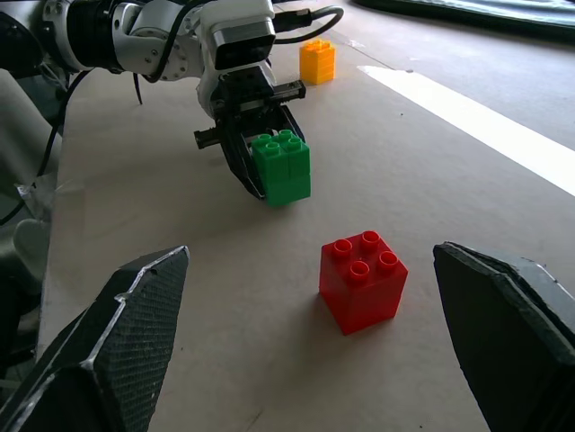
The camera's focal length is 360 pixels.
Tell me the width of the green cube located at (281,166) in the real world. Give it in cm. 3.5 centimeters.
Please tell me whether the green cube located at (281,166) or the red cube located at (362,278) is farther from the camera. The green cube.
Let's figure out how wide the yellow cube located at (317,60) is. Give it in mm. 41 millimeters.
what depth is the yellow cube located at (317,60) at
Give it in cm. 39.5 centimeters.
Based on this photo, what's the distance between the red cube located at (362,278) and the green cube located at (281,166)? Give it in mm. 99 millimeters.
